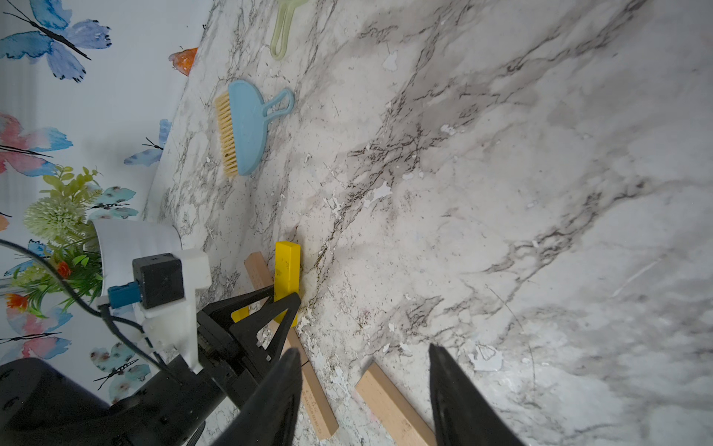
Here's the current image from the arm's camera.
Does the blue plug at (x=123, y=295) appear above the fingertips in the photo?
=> yes
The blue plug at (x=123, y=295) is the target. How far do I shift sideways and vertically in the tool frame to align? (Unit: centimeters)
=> left: 16.3 / down: 3.1
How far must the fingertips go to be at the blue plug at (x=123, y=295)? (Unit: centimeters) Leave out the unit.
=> 18.0
